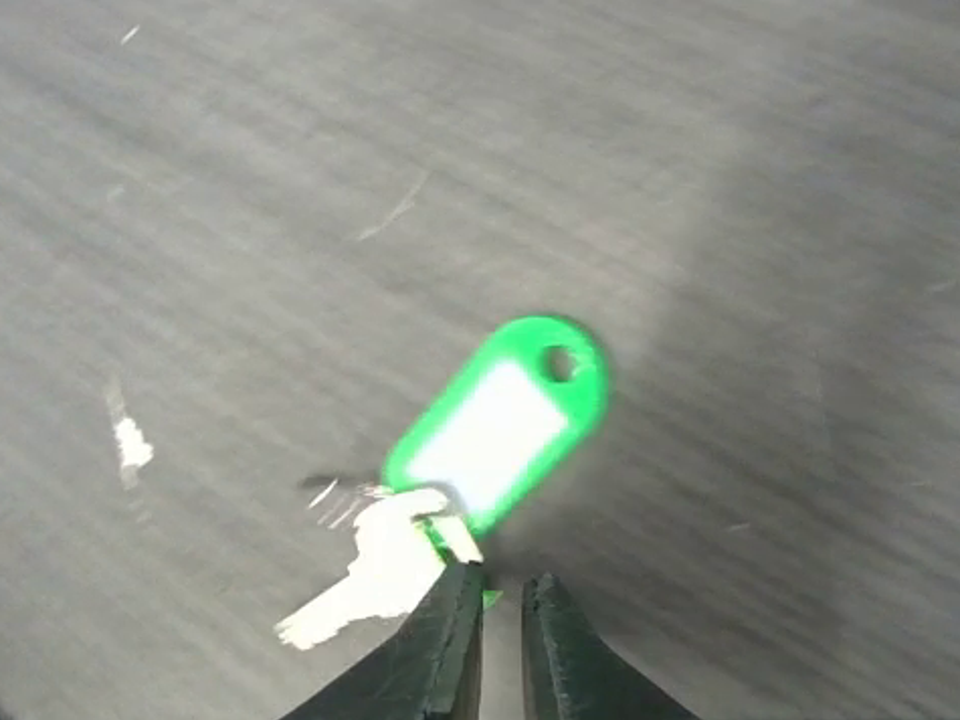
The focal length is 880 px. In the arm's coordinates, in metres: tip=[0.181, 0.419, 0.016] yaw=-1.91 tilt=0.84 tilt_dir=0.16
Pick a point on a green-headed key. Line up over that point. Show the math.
Green-headed key: pixel (500, 421)
Going straight down, the gripper lands at: (505, 591)
Error right in the picture: about 0.002 m
Error up in the picture: about 0.029 m
Picture right, in the arm's axes = (cos(yaw), sin(yaw)) = (cos(-1.91), sin(-1.91)) = (-0.333, -0.943)
Picture up, in the arm's axes = (-sin(yaw), cos(yaw)) = (0.943, -0.333)
Move = error right * picture right + error up * picture up = 0.002 * (-0.333, -0.943) + 0.029 * (0.943, -0.333) = (0.027, -0.012) m
Goal = tip + move = (0.181, 0.419) + (0.027, -0.012) = (0.208, 0.407) m
Distance to move = sqrt(0.027^2 + (-0.012)^2) = 0.030 m
Lined up already (within 0.02 m)? 0.030 >= 0.02, so no
